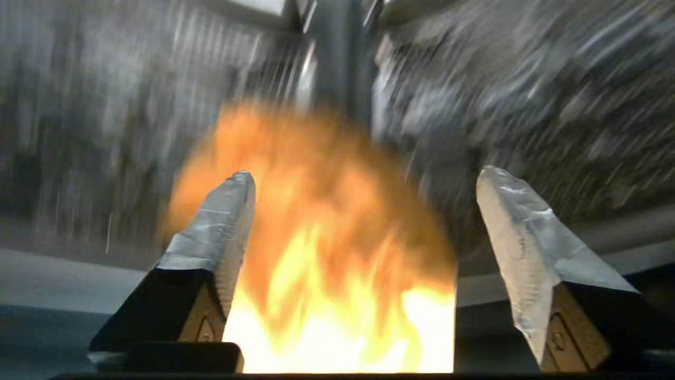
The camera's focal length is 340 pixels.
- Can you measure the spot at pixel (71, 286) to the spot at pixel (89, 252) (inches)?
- They're about 1.2in apart.
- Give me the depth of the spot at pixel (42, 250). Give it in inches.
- The depth is 8.1in.
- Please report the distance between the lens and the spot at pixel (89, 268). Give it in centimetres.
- Approximately 21.3cm.
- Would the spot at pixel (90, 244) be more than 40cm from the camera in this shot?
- No.
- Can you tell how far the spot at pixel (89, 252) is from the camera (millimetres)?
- Roughly 223mm from the viewpoint.
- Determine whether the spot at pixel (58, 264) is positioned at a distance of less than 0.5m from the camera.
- Yes.
